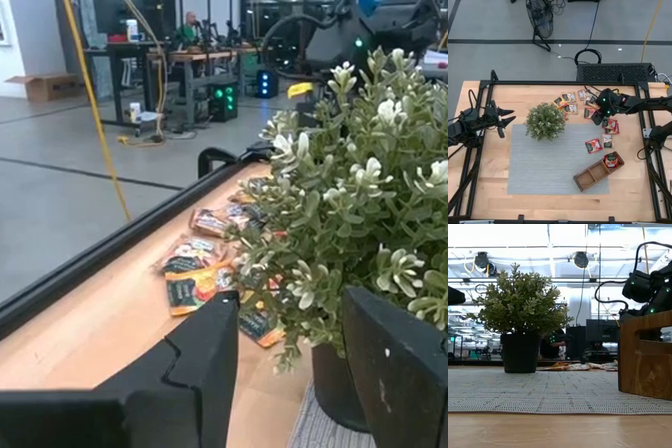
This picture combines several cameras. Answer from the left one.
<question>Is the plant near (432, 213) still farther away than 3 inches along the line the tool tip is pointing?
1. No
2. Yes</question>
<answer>1</answer>
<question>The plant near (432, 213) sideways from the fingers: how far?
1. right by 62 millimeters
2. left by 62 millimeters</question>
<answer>1</answer>
